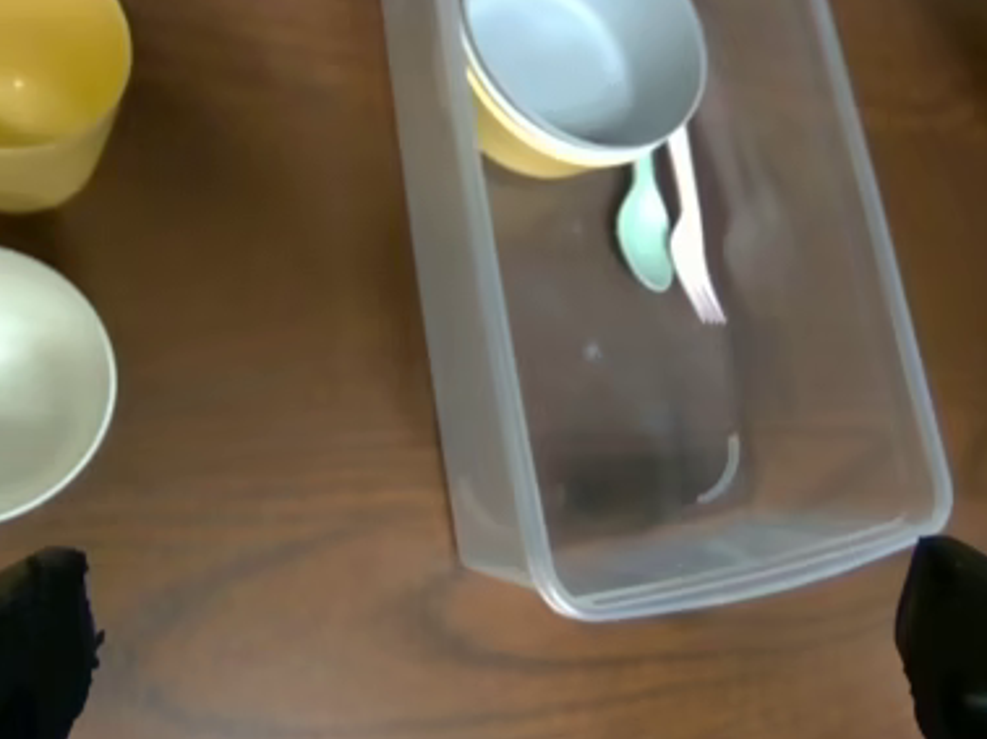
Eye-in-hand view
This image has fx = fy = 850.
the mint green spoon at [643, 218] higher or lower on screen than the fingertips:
higher
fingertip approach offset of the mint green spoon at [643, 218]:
32 cm
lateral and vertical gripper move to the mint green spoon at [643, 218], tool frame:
8 cm right / 8 cm down
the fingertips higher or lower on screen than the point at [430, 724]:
higher
